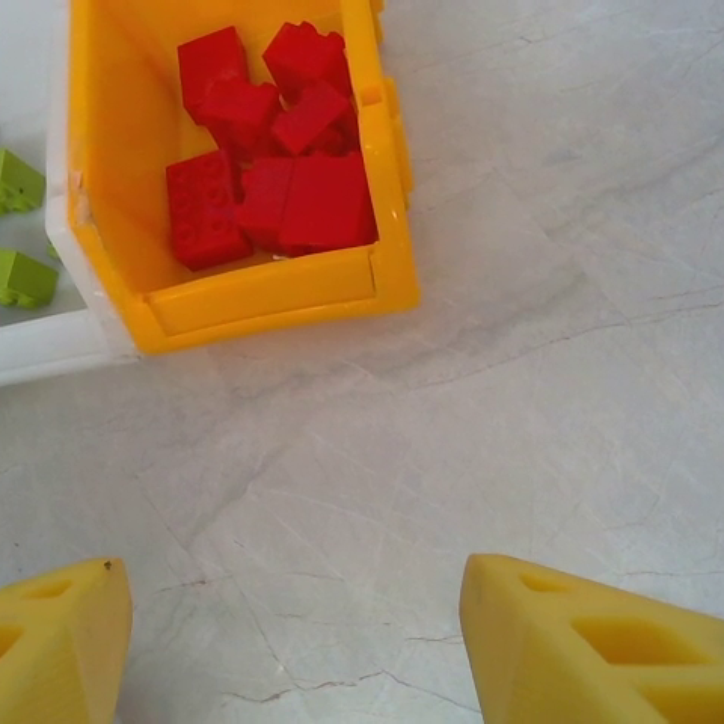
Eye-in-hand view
Q: gripper right or left of the orange bin seen at (261, 309)?
A: right
Q: Does the gripper overshoot the orange bin seen at (261, 309) with its fingertips when it advances 2 inches in its pointing direction?
A: no
